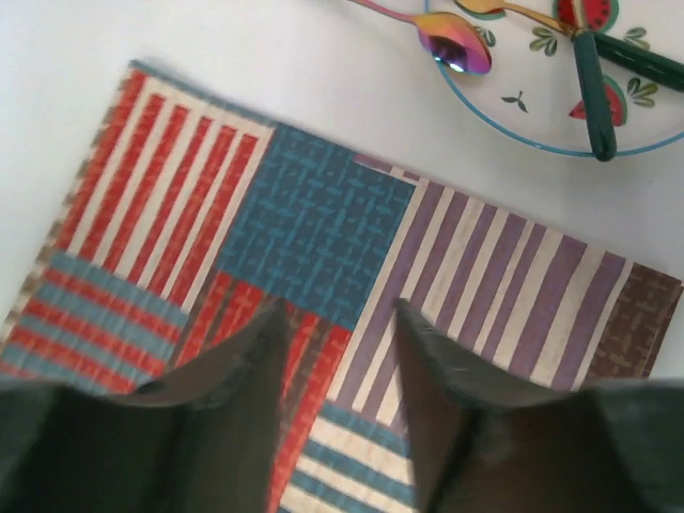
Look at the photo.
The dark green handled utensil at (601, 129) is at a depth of 250 mm.
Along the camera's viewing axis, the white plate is 274 mm out.
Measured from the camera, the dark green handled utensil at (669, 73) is 260 mm away.
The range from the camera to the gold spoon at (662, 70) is 260 mm.
